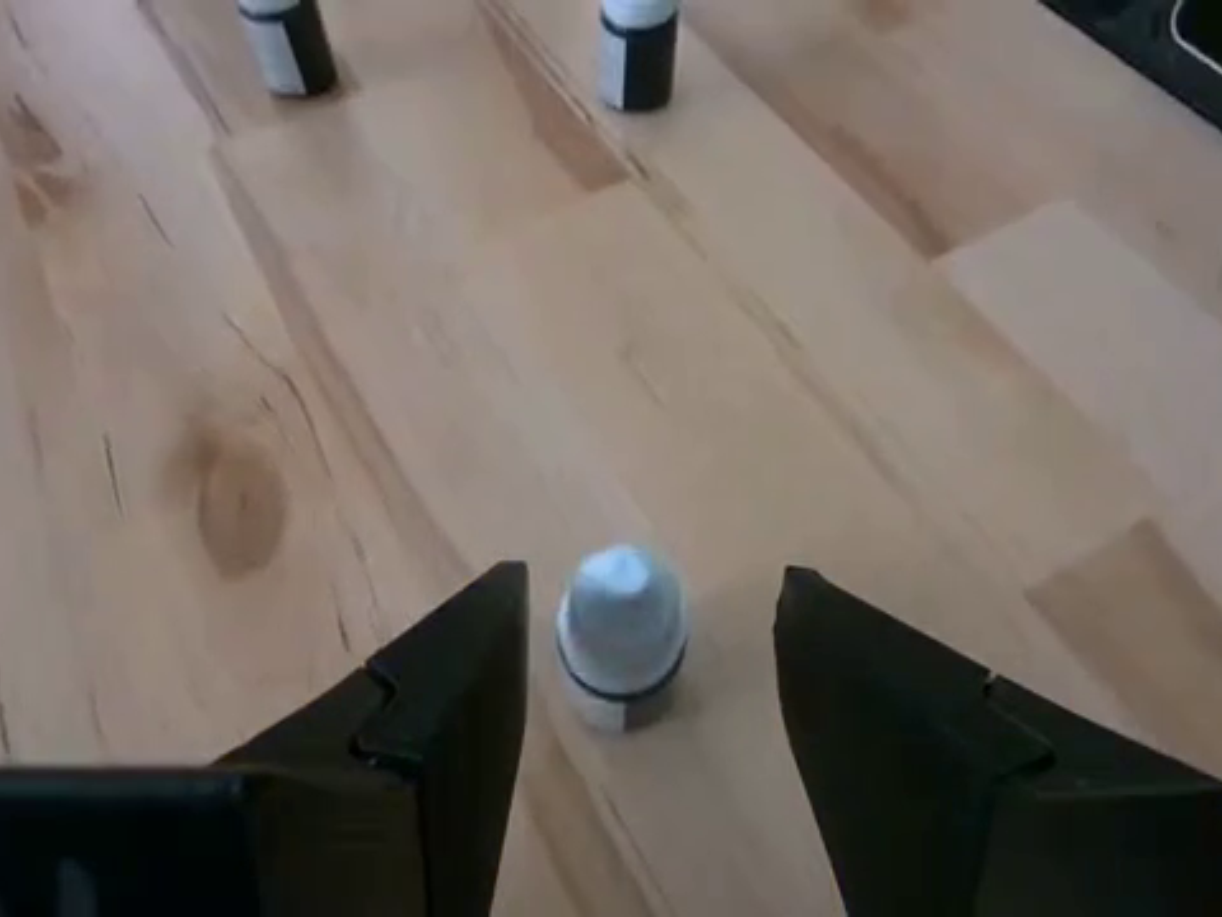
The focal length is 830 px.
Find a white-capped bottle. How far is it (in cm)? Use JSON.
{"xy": [619, 635], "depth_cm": 10.7}
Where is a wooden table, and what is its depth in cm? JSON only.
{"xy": [103, 406], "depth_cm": 18.0}
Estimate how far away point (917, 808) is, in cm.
7.0
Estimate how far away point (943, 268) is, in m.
0.196
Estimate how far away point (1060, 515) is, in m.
0.164
